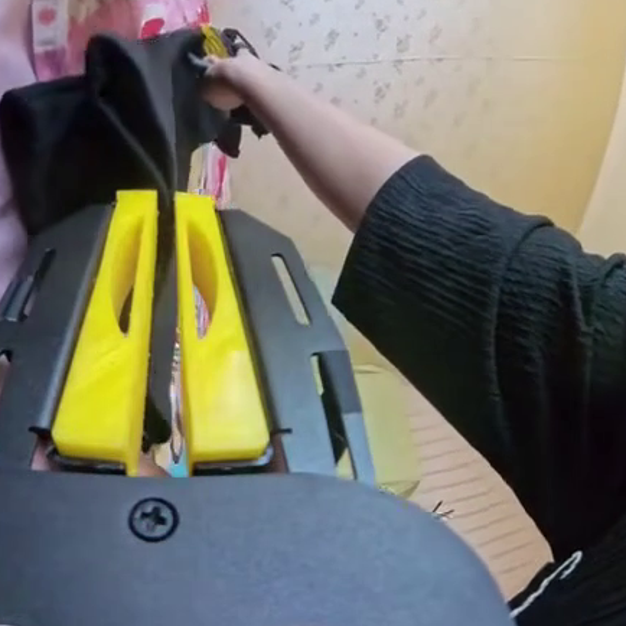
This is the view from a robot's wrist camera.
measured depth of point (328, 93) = 188 cm.
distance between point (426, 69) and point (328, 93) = 54 cm.
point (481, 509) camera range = 296 cm.
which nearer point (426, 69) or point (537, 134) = Point (426, 69).
